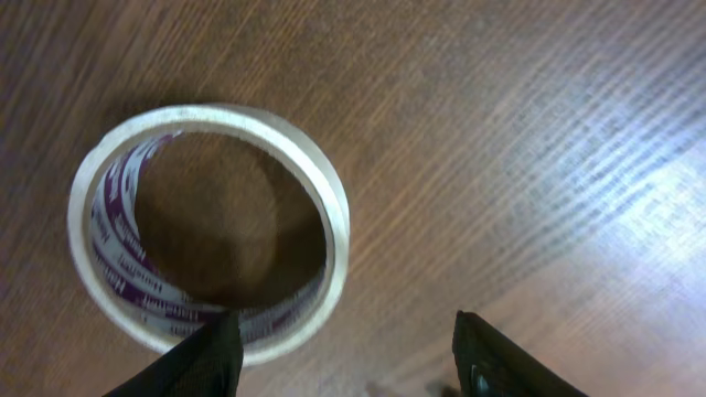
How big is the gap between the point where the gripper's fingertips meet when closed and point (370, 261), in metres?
0.048

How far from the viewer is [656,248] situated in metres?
0.138

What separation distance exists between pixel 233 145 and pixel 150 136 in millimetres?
29

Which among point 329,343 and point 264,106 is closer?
point 264,106

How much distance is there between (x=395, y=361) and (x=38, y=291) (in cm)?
15.4

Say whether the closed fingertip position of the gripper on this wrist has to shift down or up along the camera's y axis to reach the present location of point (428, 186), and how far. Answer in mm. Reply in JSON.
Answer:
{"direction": "up", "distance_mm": 39}

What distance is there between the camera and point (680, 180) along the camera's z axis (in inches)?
5.12

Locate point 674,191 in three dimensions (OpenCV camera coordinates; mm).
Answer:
(120, -2, 131)

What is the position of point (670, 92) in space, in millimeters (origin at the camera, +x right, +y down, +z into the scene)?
(110, -36, 122)

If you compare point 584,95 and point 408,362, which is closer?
point 584,95

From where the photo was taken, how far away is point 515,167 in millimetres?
130

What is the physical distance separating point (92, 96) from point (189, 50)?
40 millimetres

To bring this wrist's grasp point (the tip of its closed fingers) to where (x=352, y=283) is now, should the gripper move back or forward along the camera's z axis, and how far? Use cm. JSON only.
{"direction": "forward", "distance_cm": 5.0}

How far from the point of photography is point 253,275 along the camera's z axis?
14.3cm

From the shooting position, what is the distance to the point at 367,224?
0.137m

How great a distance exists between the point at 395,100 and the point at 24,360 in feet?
0.641

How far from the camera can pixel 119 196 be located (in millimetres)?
125

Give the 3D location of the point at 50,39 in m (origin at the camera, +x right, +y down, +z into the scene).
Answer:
(-0.102, -0.054, 0.121)

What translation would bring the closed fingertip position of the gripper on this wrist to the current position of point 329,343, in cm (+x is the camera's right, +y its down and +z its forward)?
(-0.9, 2.8, 5.8)

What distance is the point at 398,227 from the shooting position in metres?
0.137

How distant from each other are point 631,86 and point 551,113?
0.028 m

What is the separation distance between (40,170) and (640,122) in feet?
0.722

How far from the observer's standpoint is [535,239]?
138 mm

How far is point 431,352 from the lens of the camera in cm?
15.3
